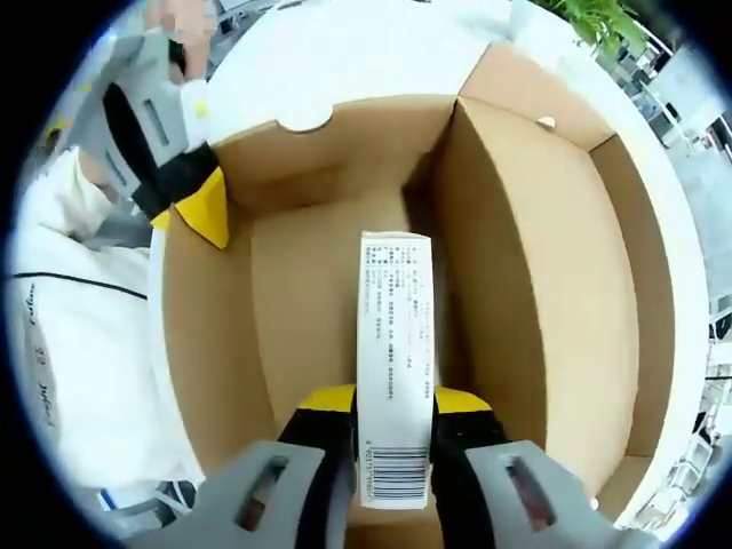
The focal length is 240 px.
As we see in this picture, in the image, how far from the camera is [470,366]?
14.5 centimetres

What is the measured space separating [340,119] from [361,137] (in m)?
0.018

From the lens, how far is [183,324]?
0.260 feet

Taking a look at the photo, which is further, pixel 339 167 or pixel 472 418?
pixel 339 167

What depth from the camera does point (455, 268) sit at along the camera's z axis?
0.152 m

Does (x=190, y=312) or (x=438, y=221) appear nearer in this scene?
(x=190, y=312)

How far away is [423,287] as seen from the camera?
9.1 cm

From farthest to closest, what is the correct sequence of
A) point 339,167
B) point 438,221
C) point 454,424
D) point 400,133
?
point 438,221 → point 339,167 → point 400,133 → point 454,424

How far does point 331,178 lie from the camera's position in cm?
14.3

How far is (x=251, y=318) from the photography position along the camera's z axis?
146mm

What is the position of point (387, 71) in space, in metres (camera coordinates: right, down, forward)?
(0.001, -0.092, 0.078)

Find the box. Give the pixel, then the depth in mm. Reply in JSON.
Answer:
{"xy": [516, 286], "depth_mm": 93}

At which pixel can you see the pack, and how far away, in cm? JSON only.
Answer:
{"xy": [396, 355], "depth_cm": 8.4}

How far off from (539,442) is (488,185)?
11.8cm

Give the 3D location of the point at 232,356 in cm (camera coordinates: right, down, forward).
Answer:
(-8.9, 4.5, 11.4)

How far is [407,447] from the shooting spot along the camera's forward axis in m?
0.075

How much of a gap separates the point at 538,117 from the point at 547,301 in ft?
0.390

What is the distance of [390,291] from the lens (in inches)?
3.59

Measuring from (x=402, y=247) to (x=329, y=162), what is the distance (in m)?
0.074
